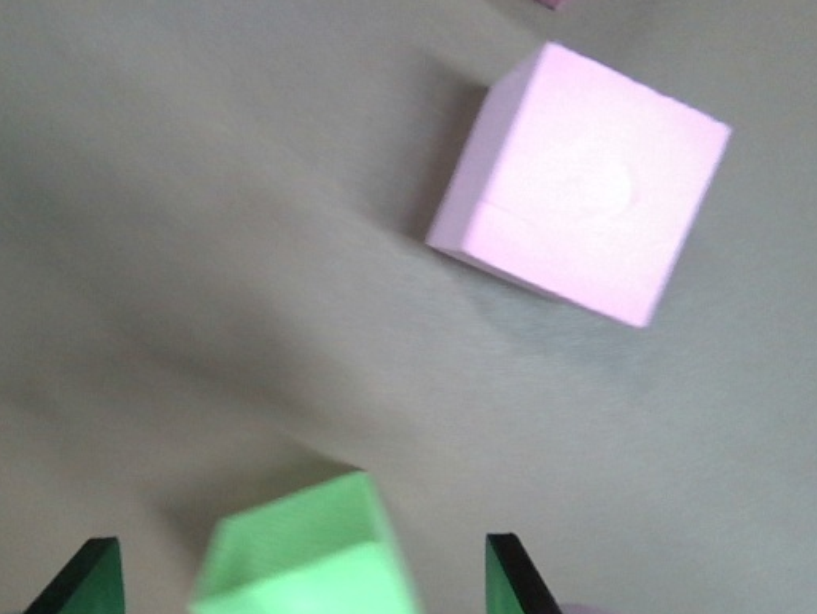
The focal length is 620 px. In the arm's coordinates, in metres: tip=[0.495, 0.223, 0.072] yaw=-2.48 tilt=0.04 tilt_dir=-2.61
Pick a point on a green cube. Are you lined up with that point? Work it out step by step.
Green cube: pixel (312, 595)
Spot straight below the gripper: (308, 448)
Error right in the picture ≈ 0.002 m
Error up in the picture ≈ -0.024 m
Picture right, in the arm's axes = (cos(yaw), sin(yaw)) = (cos(-2.48), sin(-2.48)) = (-0.789, -0.614)
Picture up, in the arm's axes = (-sin(yaw), cos(yaw)) = (0.614, -0.789)
Move = error right × picture right + error up × picture up = 0.002 × (-0.789, -0.614) + (-0.024) × (0.614, -0.789) = (-0.016, 0.018) m
Goal = tip + move = (0.495, 0.223) + (-0.016, 0.018) = (0.479, 0.241) m
Length of the move = √((-0.016)² + 0.018²) = 0.024 m
Lined up (within 0.02 m)? 0.024 ≥ 0.02, so no
